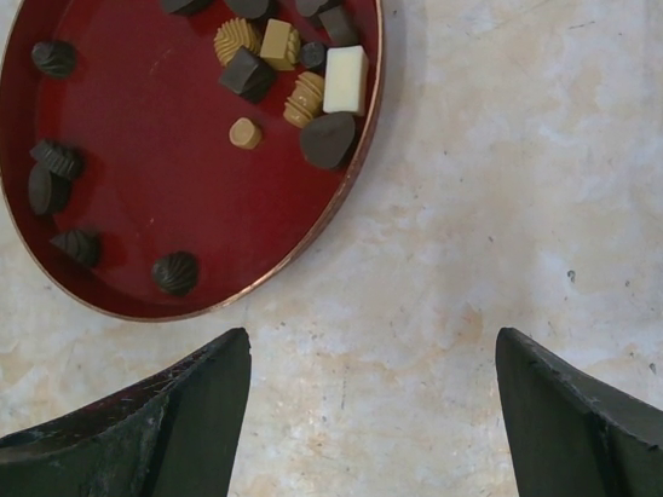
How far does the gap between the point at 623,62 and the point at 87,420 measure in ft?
0.89

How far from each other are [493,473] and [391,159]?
177 mm

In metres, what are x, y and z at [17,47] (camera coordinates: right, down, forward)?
(-0.227, -0.146, 0.411)

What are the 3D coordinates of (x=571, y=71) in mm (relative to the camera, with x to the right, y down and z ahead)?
(123, -90, 258)

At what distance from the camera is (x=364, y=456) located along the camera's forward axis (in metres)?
0.29

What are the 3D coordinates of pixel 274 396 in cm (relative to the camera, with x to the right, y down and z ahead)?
(-3.4, 8.9, 31.6)

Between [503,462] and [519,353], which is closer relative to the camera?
[519,353]

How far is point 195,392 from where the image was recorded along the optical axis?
0.341ft

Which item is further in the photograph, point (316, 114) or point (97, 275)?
point (97, 275)

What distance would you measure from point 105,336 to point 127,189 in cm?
10.4

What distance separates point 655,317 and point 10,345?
442 millimetres

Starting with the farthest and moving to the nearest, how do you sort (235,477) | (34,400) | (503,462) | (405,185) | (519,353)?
(34,400), (235,477), (405,185), (503,462), (519,353)

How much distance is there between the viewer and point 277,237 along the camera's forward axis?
321 millimetres

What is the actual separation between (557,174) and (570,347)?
87 mm

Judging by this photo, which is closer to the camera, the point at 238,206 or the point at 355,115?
the point at 355,115

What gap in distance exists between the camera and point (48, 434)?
8.0 centimetres

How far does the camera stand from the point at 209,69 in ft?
1.17

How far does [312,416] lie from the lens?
30.4cm

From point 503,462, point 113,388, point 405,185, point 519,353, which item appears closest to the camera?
point 519,353

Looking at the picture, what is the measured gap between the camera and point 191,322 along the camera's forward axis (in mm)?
348

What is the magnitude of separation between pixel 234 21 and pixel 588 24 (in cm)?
20.3

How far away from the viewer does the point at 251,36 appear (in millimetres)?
325

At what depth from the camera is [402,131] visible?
0.972 feet
